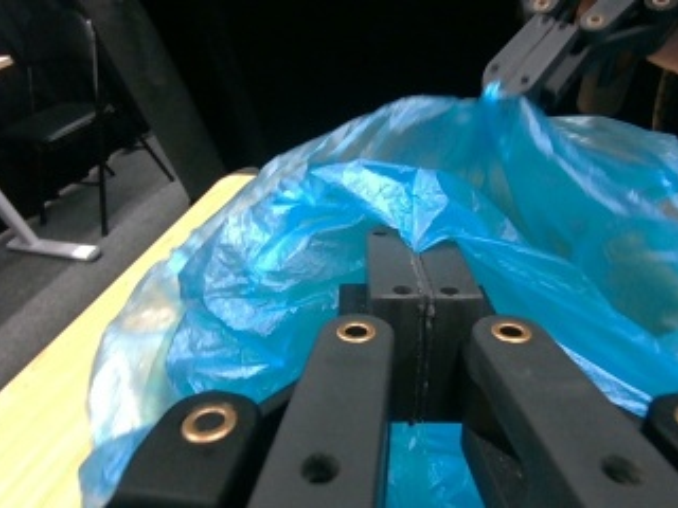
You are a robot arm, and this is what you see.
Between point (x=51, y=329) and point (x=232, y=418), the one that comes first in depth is point (x=232, y=418).
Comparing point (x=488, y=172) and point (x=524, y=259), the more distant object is point (x=488, y=172).
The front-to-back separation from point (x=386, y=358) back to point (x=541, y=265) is 6.5cm.
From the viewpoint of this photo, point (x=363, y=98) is 142.2cm away.
